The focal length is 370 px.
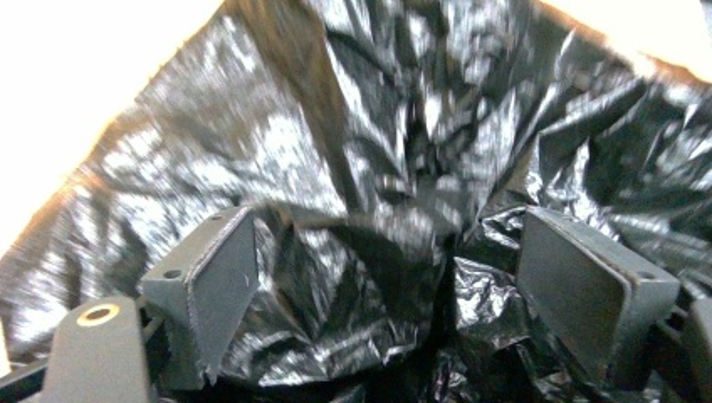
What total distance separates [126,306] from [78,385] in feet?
0.054

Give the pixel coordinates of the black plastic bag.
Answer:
(420, 126)

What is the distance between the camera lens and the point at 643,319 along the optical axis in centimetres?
6.4

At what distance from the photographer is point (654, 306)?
63 millimetres

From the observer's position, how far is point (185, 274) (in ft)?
0.213

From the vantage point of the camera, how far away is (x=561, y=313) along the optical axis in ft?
0.267

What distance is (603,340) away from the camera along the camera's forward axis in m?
0.069

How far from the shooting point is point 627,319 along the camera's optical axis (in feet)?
0.211

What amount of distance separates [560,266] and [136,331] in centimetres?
8.4

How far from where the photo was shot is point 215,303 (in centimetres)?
7.5

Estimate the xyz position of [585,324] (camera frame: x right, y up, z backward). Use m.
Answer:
(0.047, -0.025, -0.074)

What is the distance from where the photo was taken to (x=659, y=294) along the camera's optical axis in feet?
0.205

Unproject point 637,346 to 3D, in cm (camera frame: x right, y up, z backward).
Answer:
(5.1, -2.6, -6.5)
